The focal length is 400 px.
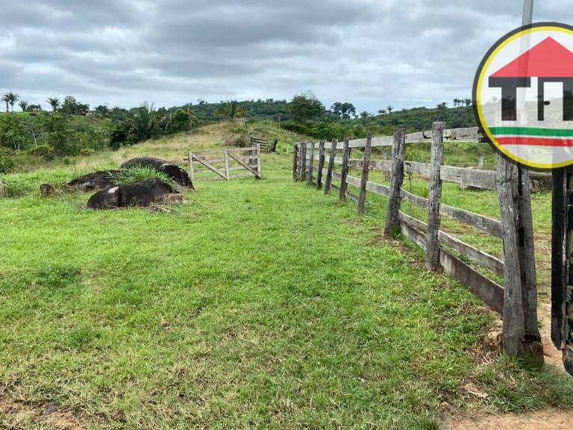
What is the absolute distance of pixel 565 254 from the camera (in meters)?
2.66

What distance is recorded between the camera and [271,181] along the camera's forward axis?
15.7 metres

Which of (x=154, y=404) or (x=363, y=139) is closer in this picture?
(x=154, y=404)

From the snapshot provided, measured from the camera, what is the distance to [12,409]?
2.57 meters

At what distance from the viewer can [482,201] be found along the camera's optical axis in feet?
33.2

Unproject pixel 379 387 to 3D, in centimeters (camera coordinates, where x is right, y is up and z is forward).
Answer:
(65, -121, 282)

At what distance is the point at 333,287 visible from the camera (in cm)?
460

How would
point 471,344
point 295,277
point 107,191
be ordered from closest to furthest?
point 471,344, point 295,277, point 107,191

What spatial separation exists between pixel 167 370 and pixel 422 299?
105 inches

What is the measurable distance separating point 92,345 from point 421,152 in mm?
28884

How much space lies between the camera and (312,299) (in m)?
4.29

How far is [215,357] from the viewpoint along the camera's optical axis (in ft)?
10.4

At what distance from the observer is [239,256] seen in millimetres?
5594

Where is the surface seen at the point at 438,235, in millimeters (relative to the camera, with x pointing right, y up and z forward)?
(1801, -245, 4839)

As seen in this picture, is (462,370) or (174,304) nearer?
(462,370)

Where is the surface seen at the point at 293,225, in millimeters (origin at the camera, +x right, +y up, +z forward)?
(124, -205, 7521)

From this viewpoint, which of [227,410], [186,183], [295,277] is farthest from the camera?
[186,183]

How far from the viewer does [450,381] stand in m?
2.89

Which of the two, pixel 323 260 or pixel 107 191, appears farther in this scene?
pixel 107 191

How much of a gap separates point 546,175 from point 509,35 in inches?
461

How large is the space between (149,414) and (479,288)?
3.10m

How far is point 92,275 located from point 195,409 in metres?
2.95

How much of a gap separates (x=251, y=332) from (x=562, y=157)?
2643 mm
